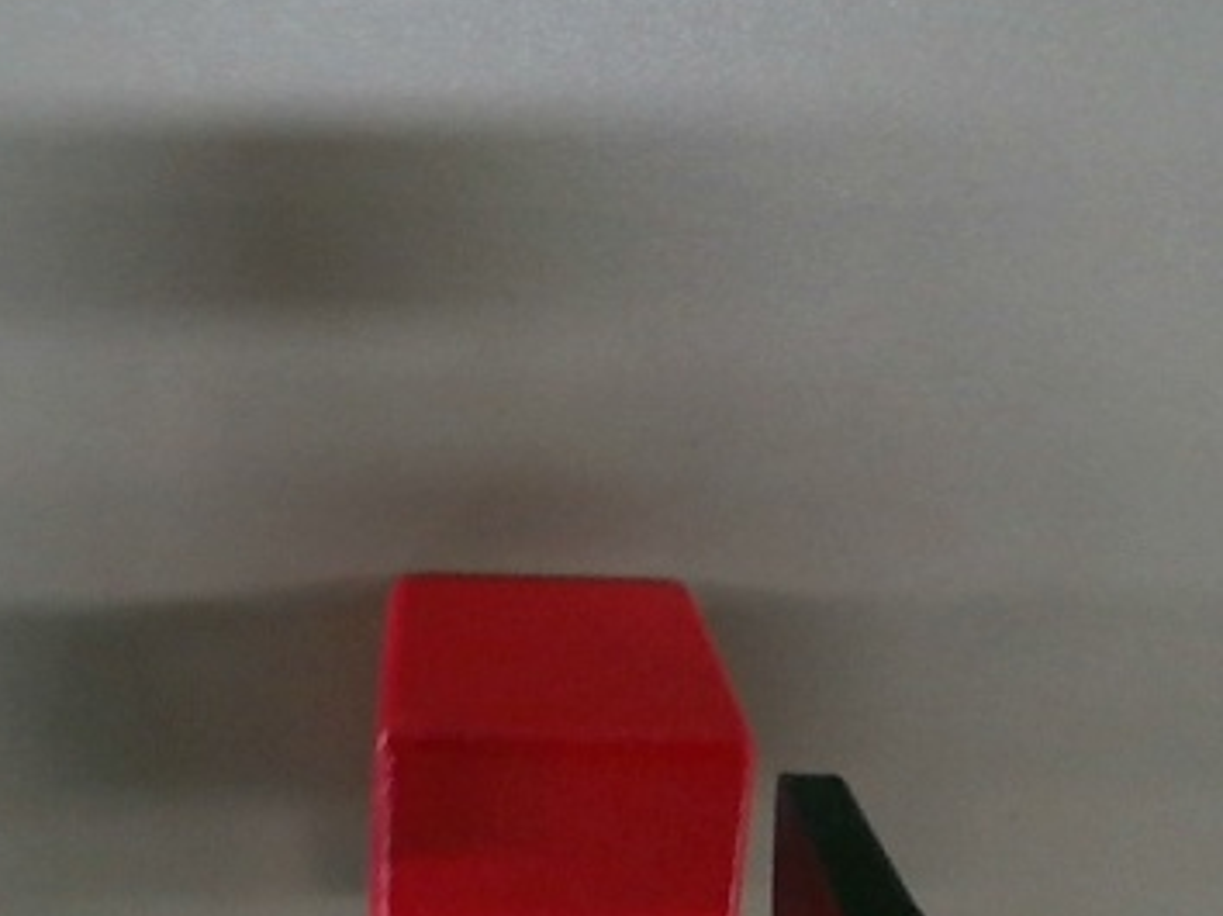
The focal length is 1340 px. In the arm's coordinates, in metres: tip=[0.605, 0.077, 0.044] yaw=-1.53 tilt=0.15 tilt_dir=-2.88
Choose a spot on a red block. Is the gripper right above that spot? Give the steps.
Red block: at (568, 758)
Spot straight below the gripper: (383, 784)
Gap right in the image ≈ 0.023 m
Gap up in the image ≈ 0.003 m
Image right, in the arm's axes = (cos(yaw), sin(yaw)) = (cos(-1.53), sin(-1.53)) = (0.041, -0.999)
Image up, in the arm's axes = (-sin(yaw), cos(yaw)) = (0.999, 0.041)
Move = gap right × image right + gap up × image up = 0.023 × (0.041, -0.999) + 0.003 × (0.999, 0.041) = (0.004, -0.023) m
New position = tip + move = (0.605, 0.077) + (0.004, -0.023) = (0.609, 0.054) m
Length of the move = √(0.004² + (-0.023)²) = 0.023 m
Lined up (within 0.02 m)? 0.023 ≥ 0.02, so no
